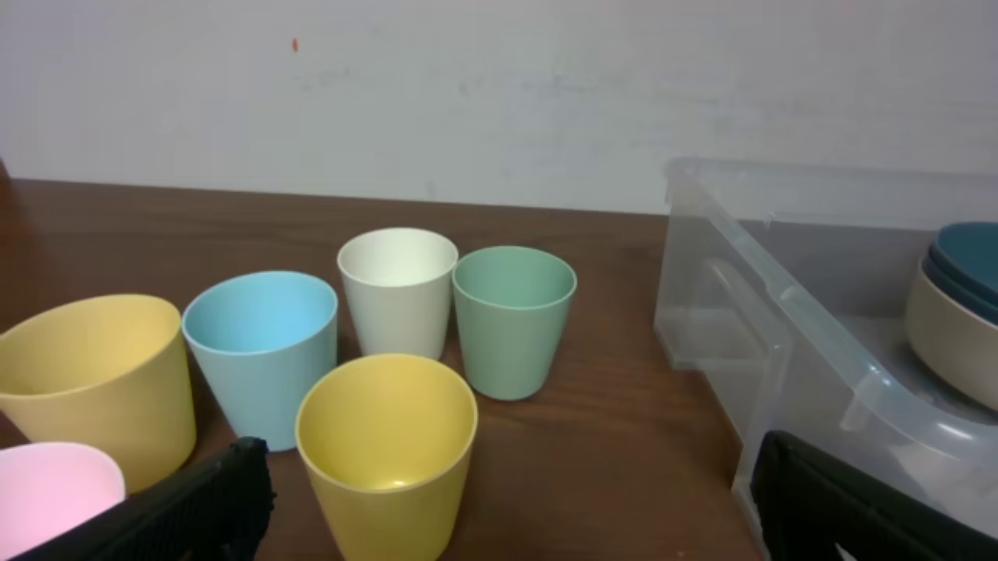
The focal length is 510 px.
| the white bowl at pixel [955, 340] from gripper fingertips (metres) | 0.390 |
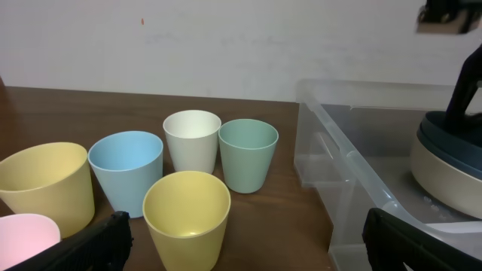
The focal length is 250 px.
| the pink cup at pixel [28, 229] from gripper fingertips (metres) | 0.197 |
